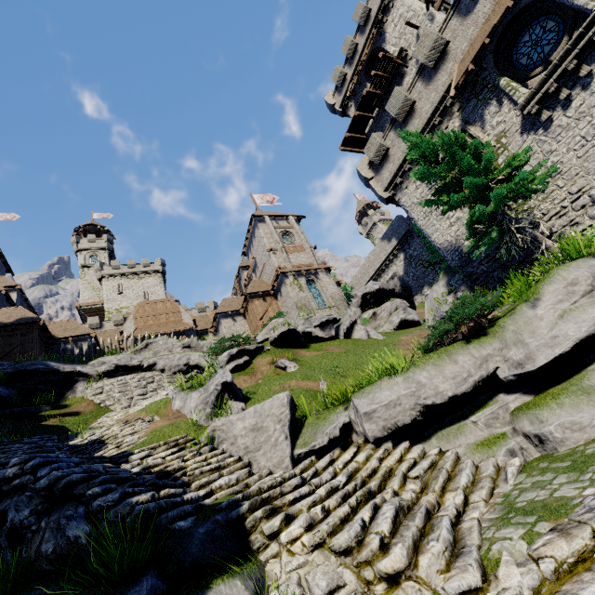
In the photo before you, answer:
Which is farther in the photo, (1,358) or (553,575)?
(1,358)

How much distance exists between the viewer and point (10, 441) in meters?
9.34

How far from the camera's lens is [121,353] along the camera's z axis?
20969mm

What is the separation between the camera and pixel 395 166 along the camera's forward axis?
20484mm

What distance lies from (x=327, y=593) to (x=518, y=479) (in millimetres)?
3765

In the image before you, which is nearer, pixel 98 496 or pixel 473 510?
pixel 473 510

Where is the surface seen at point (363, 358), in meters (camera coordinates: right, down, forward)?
(3.28, 3.00, 14.68)

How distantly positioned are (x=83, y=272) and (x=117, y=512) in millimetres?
63847

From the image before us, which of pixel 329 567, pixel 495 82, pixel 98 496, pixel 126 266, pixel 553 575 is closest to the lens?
pixel 553 575

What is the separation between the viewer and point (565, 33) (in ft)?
42.2

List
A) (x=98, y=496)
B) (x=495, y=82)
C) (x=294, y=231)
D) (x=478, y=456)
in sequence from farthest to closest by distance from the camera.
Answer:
(x=294, y=231) → (x=495, y=82) → (x=478, y=456) → (x=98, y=496)

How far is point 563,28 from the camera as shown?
518 inches

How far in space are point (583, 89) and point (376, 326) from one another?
17692 mm

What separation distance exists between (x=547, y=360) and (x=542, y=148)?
12.8 m

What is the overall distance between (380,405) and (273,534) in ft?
12.0

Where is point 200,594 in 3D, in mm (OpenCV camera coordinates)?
(-1072, 3276, 3281)

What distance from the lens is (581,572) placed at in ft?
9.06

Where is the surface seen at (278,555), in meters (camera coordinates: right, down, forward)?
(-0.26, 3.53, 4.07)

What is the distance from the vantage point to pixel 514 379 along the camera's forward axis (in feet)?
20.8

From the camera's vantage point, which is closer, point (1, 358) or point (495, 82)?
point (495, 82)

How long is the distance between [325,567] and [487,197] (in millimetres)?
13549

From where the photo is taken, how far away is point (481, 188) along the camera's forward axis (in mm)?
11922

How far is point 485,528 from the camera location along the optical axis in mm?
3902
